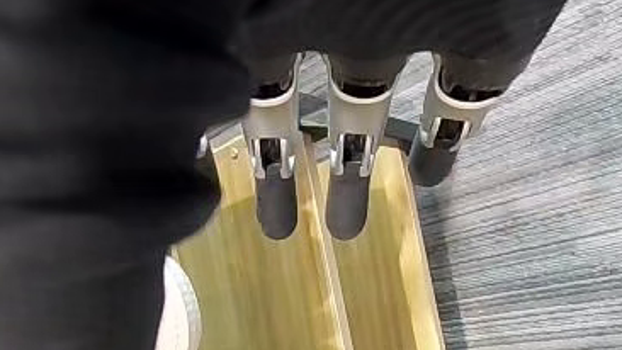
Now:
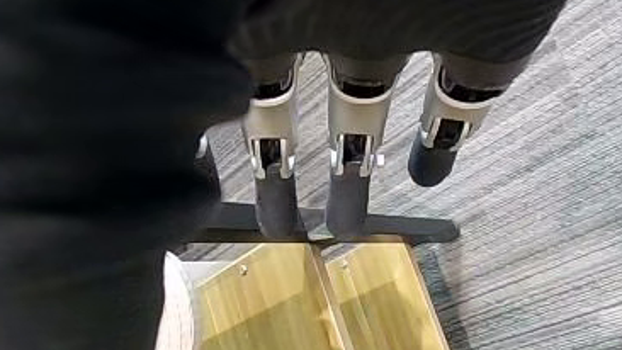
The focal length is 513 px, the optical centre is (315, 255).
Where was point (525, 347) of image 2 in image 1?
[500, 268]
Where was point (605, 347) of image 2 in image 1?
[575, 275]
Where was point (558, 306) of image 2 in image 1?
[538, 231]
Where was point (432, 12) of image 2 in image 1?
on the gripper
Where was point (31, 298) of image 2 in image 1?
on the gripper
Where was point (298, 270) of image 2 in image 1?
hidden
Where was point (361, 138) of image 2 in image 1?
on the gripper
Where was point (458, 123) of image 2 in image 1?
on the gripper
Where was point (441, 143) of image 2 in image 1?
on the gripper
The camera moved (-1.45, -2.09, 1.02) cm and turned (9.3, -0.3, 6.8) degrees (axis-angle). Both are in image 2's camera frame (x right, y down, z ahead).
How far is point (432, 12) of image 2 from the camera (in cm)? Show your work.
In image 1: it moves with the camera, so can't triangulate
Depth by eye: about 7.6 cm
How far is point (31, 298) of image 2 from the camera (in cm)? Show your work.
In image 1: it moves with the camera, so can't triangulate
Depth by eye: about 4.9 cm
